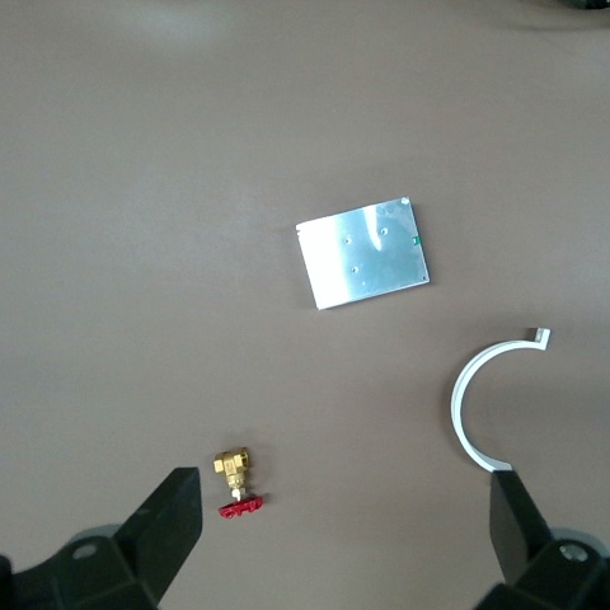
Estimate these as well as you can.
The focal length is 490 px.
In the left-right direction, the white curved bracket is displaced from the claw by 119 mm to the right.
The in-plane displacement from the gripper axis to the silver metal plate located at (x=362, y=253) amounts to 6 mm to the left and 91 mm up.
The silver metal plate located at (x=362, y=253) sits 407 mm from the gripper's fingertips.
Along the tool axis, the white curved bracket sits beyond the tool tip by 415 mm.
